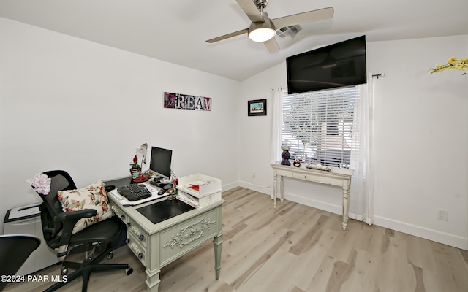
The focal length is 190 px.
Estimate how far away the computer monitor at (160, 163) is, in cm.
217.3
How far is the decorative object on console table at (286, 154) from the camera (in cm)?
327.9
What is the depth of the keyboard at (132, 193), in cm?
181.9
